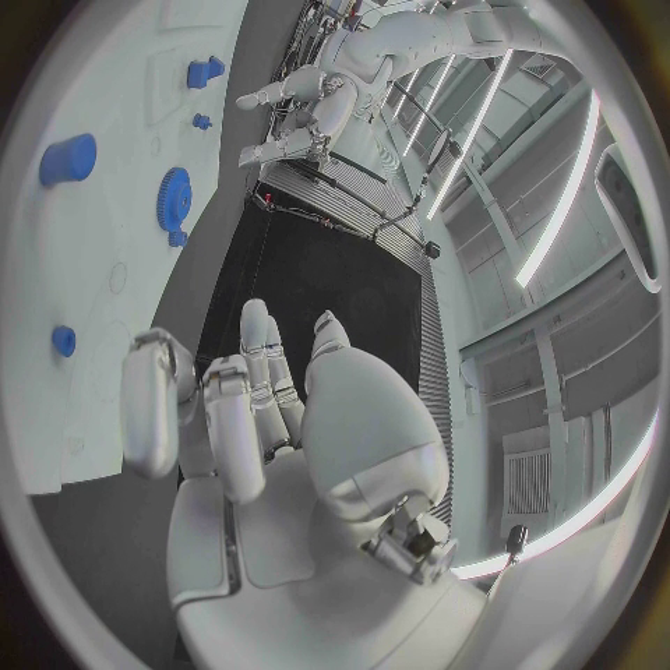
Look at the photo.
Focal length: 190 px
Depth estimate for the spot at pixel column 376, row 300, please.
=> 1153 millimetres
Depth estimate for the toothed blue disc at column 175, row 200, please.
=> 148 millimetres
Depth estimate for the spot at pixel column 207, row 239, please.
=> 341 millimetres
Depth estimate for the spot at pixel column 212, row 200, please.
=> 304 millimetres
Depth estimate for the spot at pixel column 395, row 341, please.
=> 1186 millimetres
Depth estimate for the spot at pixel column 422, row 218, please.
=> 2280 millimetres
